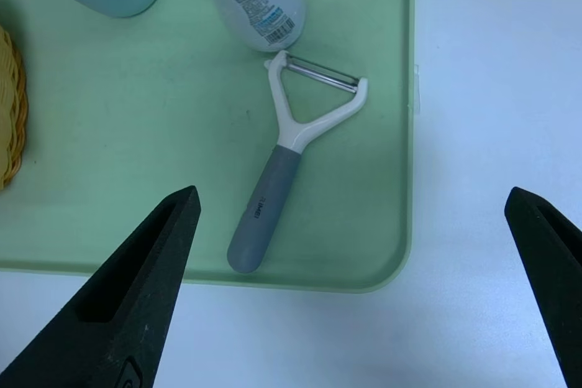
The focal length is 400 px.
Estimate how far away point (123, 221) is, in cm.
30.1
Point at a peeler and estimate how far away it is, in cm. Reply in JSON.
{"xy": [253, 233], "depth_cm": 25.6}
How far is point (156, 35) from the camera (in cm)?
28.8
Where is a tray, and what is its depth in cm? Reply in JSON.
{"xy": [154, 123], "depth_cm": 29.1}
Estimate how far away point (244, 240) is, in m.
0.26
